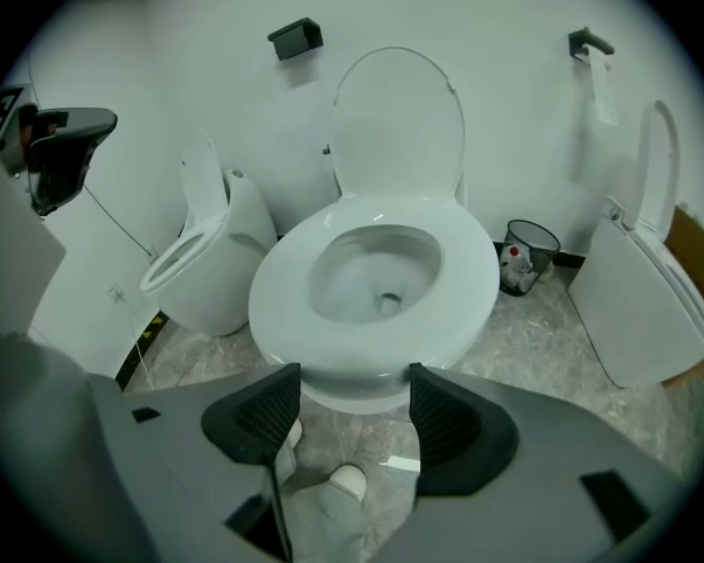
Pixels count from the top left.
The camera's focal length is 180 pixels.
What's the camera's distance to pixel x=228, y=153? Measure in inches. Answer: That's 30.2 in.
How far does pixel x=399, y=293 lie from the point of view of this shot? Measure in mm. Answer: 543 mm.
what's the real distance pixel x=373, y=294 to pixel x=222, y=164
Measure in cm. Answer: My estimate is 119.5 cm.
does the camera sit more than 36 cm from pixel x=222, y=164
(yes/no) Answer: Yes
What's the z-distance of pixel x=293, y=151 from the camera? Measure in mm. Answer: 711 mm from the camera.
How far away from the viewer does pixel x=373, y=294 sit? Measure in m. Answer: It's 0.549 m away.
